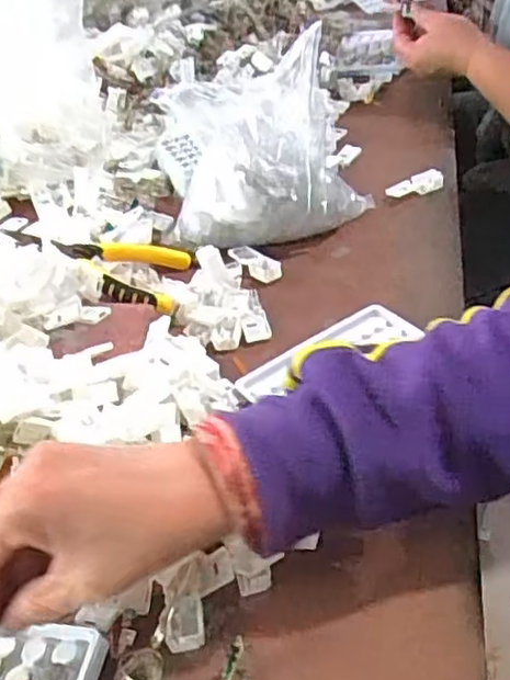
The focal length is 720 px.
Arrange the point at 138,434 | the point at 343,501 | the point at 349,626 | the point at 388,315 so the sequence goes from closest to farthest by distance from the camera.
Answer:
the point at 343,501
the point at 349,626
the point at 138,434
the point at 388,315

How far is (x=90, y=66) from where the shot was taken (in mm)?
871

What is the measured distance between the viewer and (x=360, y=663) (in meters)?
0.337

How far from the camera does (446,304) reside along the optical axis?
546 mm

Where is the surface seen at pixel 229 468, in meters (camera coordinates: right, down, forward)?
(-0.010, 0.054, 0.298)

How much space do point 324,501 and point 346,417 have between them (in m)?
0.038

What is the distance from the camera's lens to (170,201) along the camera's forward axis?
72.6cm

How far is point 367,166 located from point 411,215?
0.112 metres

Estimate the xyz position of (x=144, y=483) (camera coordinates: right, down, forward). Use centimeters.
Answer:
(-4.6, 6.0, 29.9)

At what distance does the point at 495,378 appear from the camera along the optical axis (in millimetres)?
318

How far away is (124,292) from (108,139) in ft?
1.046

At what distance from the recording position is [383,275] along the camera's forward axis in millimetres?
574

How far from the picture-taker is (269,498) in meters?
0.299

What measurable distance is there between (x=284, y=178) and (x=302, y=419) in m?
0.332

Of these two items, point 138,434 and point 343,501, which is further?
point 138,434

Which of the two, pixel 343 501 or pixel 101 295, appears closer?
pixel 343 501

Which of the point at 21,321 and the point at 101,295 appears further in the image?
the point at 101,295

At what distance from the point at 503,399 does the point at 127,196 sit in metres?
0.493

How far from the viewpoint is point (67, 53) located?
2.810 ft

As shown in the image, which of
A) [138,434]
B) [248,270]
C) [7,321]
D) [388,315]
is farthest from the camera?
[248,270]

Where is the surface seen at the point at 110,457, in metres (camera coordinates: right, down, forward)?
(-0.062, 0.051, 0.308)

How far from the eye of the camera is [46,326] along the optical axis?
48.7cm

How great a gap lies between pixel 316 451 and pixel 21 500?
123mm
